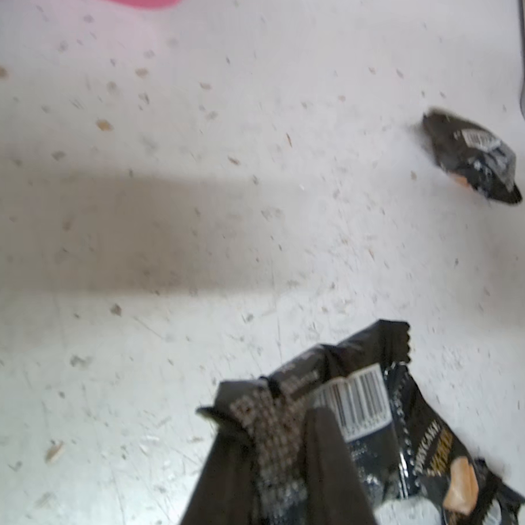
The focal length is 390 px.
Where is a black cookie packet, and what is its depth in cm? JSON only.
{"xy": [474, 156], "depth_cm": 25.1}
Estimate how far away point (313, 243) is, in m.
0.225
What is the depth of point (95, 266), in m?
0.172
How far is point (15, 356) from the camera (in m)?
0.155
